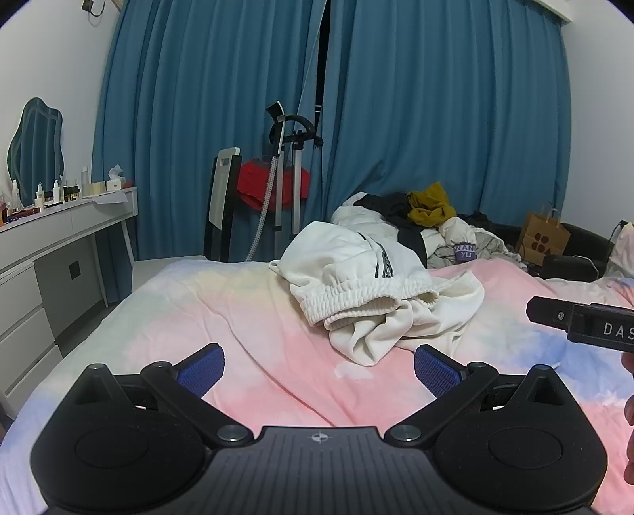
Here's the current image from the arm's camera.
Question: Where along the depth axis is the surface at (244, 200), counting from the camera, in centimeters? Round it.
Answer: 153 centimeters

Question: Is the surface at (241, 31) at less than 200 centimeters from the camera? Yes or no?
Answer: yes

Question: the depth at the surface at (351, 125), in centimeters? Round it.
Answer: 147 centimeters

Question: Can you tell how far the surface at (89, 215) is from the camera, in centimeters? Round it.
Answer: 109 centimeters

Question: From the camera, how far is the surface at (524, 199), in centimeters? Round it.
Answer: 161 centimeters

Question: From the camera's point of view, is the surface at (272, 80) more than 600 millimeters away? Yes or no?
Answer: yes

